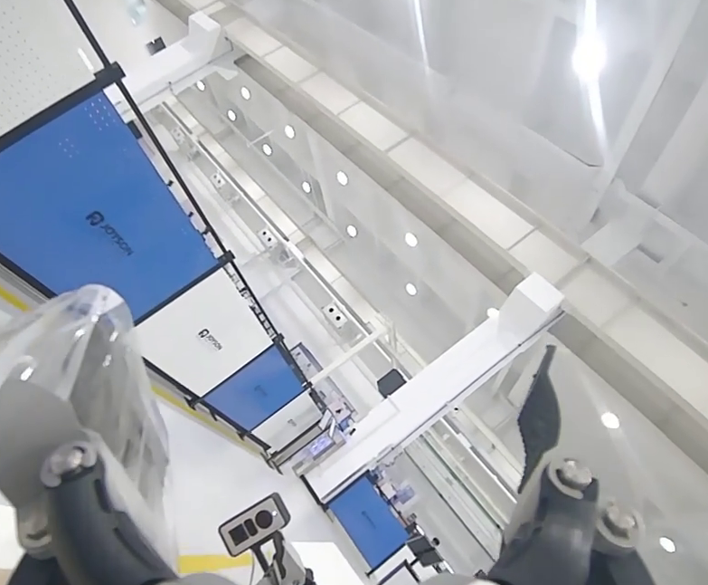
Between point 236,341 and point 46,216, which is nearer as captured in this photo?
point 46,216

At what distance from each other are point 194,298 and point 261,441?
9.692 ft

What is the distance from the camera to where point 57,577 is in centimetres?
6.9

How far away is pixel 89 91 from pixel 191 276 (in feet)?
4.504

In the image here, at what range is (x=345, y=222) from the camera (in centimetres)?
856.6

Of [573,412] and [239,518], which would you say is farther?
[239,518]

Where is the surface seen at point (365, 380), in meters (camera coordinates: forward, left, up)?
(7.635, -0.220, -1.571)

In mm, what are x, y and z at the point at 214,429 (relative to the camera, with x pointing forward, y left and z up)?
(4231, 1414, -1397)

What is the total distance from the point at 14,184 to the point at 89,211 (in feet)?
1.255

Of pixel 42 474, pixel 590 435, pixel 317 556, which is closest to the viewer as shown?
pixel 42 474

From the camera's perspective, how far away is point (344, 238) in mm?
8618

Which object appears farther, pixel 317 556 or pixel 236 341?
pixel 236 341

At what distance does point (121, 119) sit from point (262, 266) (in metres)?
5.330

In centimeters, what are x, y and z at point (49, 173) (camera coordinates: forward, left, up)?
(206.3, 151.2, 59.7)

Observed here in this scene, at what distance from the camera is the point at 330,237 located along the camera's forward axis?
338.07 inches

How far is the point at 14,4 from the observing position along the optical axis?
1607mm

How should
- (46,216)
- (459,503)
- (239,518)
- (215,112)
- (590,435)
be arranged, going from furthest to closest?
(215,112)
(459,503)
(46,216)
(239,518)
(590,435)

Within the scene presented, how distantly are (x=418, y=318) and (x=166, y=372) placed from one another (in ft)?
17.238

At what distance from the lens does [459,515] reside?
685.0 centimetres

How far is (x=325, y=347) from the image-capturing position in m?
7.387

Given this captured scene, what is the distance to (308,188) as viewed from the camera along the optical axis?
28.094 ft

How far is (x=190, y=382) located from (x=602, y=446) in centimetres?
411.9

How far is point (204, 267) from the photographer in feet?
10.085
